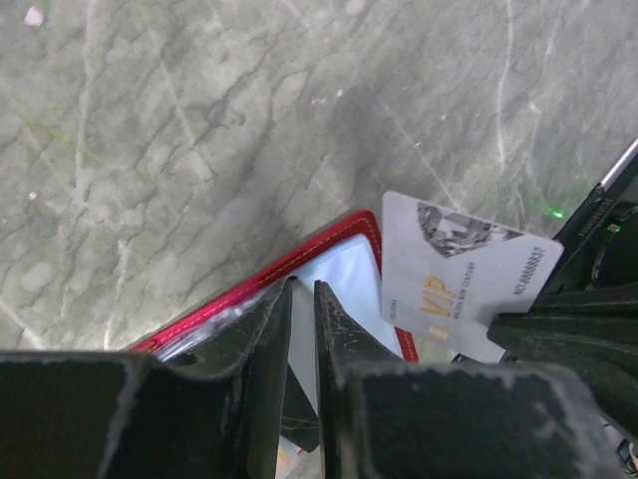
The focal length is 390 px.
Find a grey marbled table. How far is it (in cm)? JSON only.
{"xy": [149, 120], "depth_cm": 12.2}
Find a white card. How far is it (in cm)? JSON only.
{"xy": [459, 271], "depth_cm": 14.0}
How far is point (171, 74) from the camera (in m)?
0.121
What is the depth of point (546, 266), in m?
0.119
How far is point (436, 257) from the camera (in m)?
0.141
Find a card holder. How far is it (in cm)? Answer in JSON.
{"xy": [299, 256], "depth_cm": 16.3}
